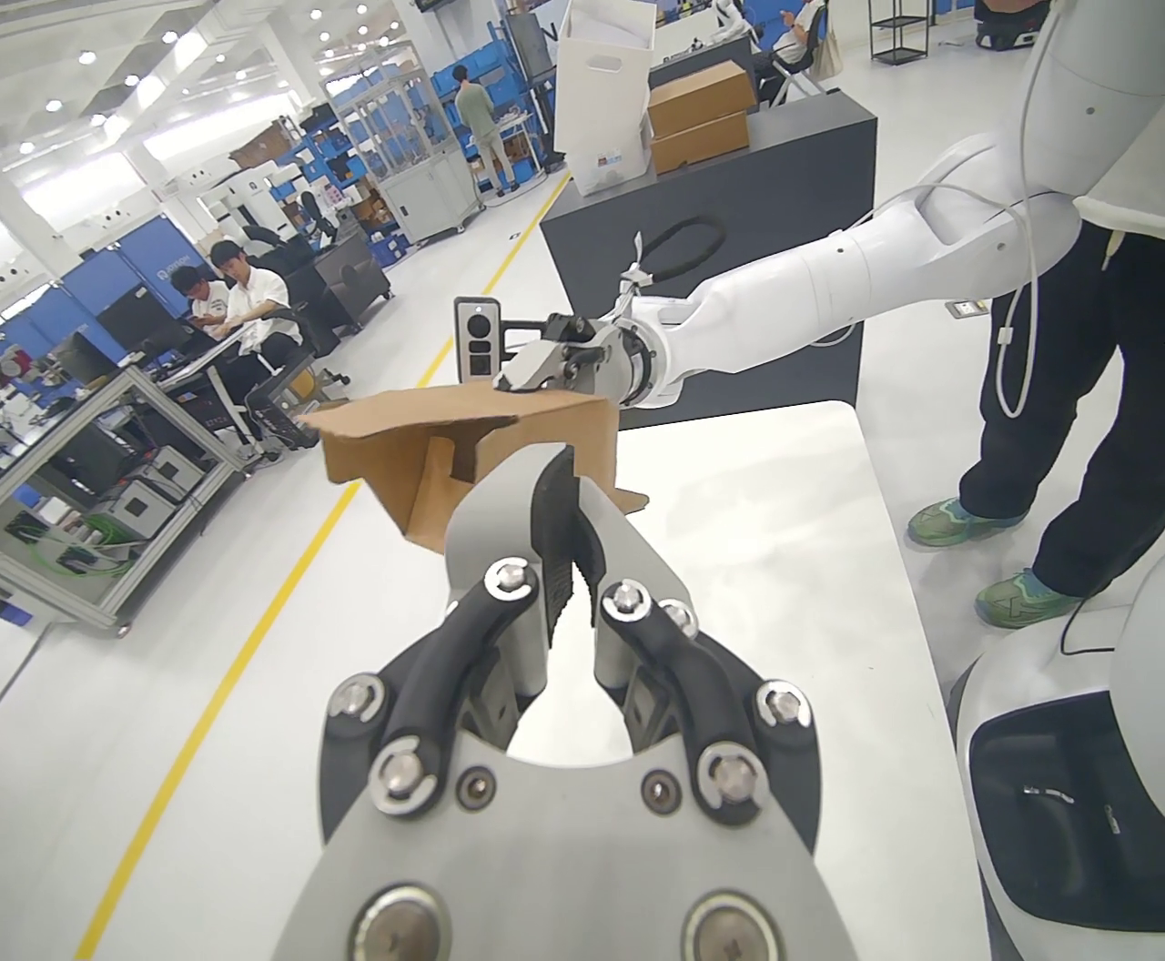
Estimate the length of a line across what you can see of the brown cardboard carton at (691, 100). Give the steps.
Physical size: about 21.1 cm
Edge pixels: (649, 114), (750, 81)
Size in pixels = sqrt((750 - 649)^2 + (114 - 81)^2) = 106 px
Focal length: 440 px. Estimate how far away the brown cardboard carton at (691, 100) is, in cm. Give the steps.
Distance from the camera = focal length * physical size / size in pixels = 440 * 21.1 / 106 = 87.6 cm
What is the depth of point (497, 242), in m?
4.449
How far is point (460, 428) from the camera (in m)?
0.227
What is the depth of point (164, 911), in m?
1.143
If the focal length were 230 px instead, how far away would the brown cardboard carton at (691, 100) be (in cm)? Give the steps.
Distance from the camera = focal length * physical size / size in pixels = 230 * 21.1 / 106 = 45.8 cm
